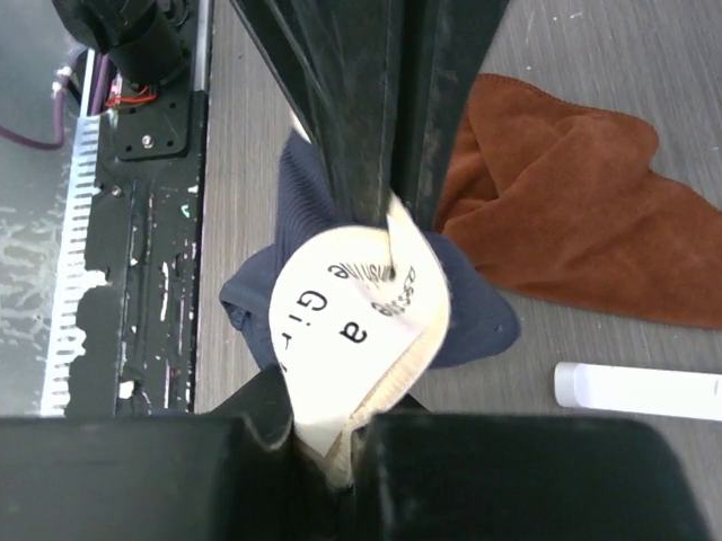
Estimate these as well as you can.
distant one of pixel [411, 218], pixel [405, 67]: Pixel [411, 218]
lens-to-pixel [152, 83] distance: 17 in
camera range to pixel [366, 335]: 3 in
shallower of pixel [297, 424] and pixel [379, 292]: Pixel [297, 424]
